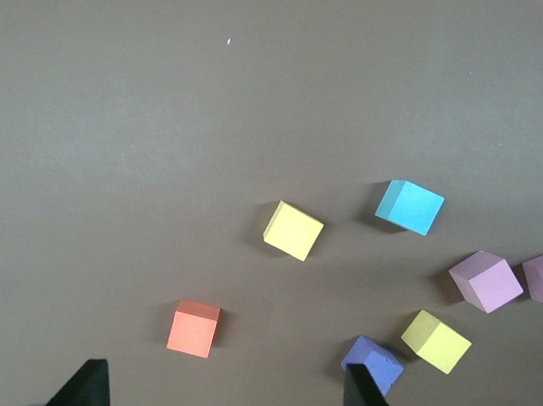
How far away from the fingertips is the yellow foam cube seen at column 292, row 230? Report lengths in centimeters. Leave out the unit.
40.6
